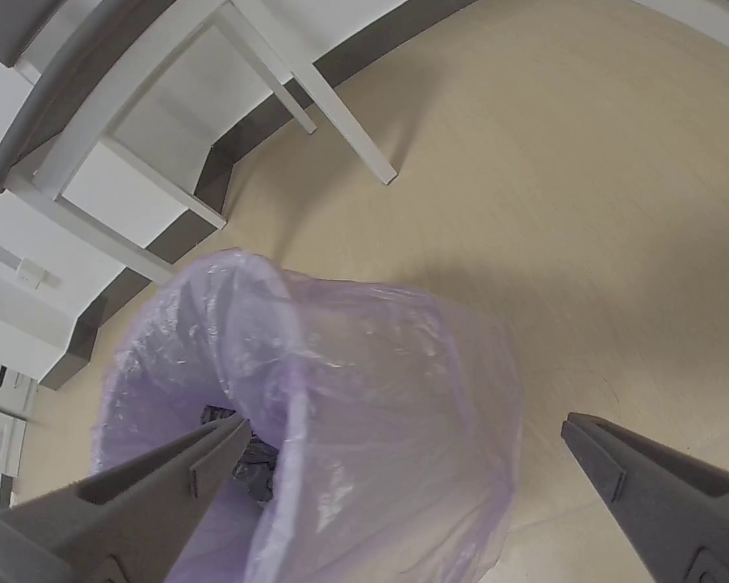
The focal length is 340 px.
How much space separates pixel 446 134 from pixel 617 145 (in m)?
0.265

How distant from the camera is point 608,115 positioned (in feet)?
1.130

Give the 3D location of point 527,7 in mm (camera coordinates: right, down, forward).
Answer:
(348, -623, 544)

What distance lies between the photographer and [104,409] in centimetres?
23.2

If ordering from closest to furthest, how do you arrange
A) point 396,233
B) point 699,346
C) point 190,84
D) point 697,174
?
point 699,346 < point 697,174 < point 396,233 < point 190,84

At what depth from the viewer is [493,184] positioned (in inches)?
16.16

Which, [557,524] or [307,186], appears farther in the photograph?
[307,186]

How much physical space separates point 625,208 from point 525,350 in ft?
0.625

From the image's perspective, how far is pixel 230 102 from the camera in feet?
2.745

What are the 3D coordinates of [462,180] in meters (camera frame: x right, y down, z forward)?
(0.135, -0.153, 0.445)

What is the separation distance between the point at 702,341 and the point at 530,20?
0.683 metres

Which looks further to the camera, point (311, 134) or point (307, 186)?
point (311, 134)

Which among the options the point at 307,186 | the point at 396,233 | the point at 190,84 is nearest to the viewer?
the point at 396,233

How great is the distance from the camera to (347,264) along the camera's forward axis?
503 mm

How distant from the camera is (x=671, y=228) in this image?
25.7 centimetres

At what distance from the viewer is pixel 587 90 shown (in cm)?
37.8

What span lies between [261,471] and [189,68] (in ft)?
3.088

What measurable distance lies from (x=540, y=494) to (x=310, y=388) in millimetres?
247

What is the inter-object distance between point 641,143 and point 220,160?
3.338 feet

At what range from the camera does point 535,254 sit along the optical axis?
13.35 inches

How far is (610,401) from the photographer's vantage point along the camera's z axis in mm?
244

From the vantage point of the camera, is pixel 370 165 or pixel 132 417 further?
pixel 370 165

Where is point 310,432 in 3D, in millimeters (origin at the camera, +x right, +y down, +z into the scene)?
(-20, 50, 119)
